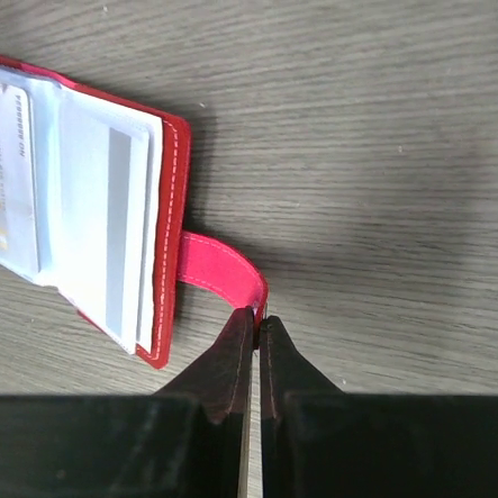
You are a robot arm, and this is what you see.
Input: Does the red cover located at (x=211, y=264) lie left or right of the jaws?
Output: Left.
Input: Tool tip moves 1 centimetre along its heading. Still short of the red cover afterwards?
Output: Yep.
